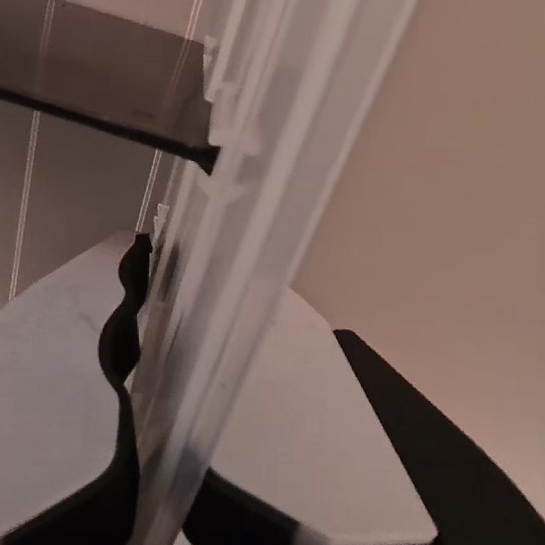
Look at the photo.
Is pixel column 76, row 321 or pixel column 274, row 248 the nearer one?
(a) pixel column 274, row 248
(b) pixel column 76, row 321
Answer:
a
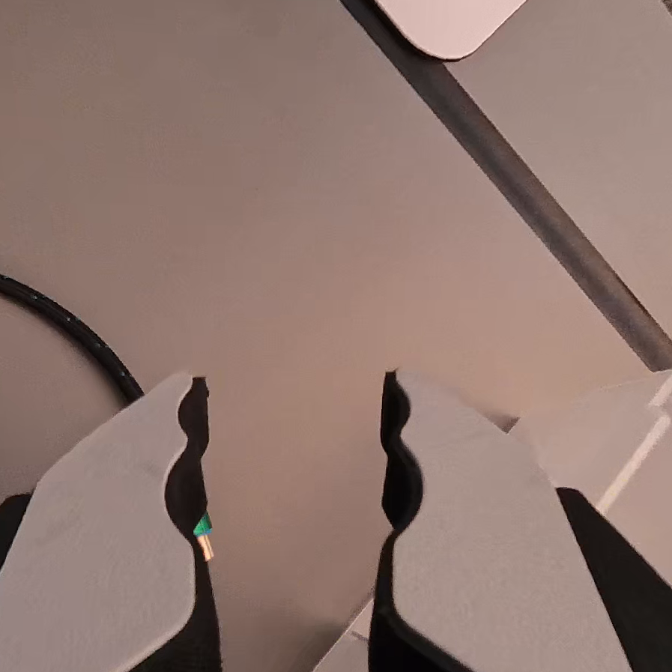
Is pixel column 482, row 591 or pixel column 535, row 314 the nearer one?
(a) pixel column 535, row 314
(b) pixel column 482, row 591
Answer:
b
